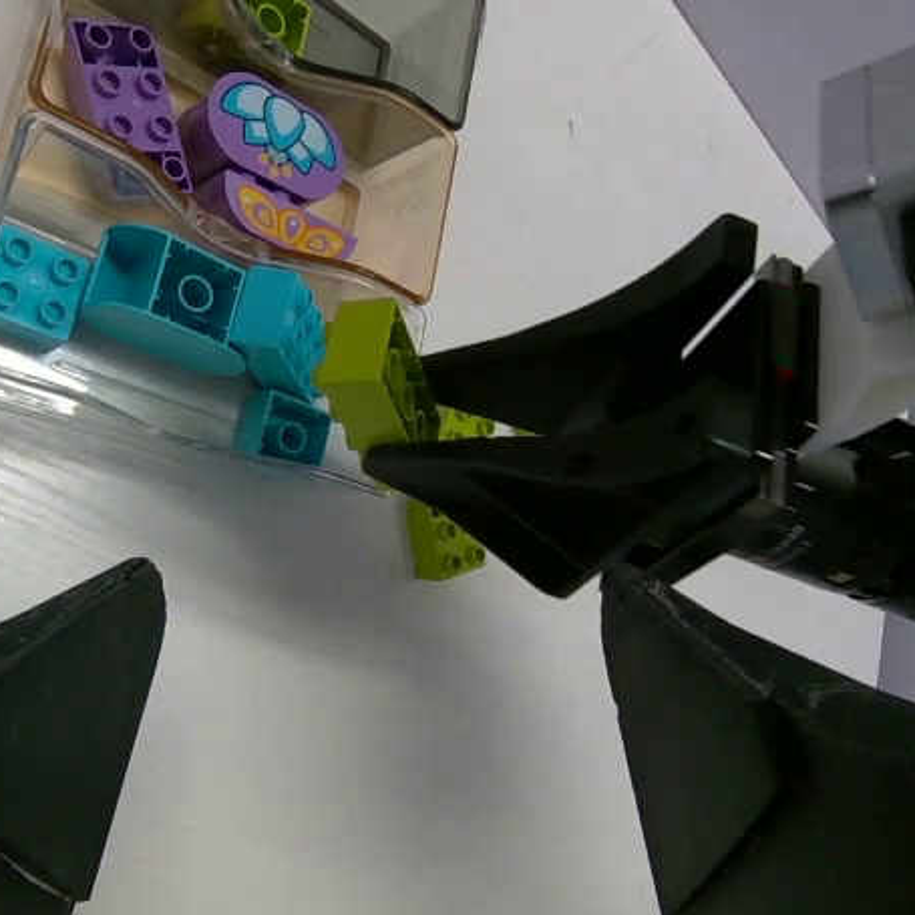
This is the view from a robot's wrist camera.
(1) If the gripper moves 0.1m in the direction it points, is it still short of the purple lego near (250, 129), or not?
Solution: Yep.
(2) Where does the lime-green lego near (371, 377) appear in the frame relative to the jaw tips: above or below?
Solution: Above.
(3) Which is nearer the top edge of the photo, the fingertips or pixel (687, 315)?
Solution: Pixel (687, 315).
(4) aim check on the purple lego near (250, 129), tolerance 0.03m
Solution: Nope.
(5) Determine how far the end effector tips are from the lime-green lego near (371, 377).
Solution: About 0.095m.
